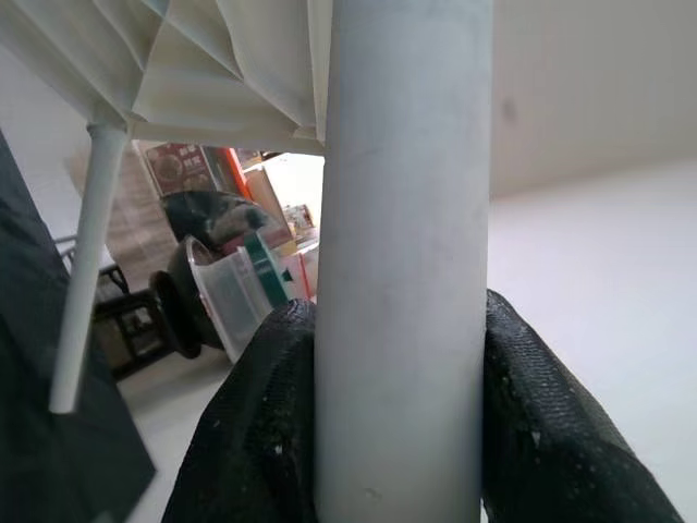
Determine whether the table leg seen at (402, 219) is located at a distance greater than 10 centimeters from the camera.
No.

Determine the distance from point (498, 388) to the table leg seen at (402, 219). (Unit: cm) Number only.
2.9

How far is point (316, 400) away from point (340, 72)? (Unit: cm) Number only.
5.2

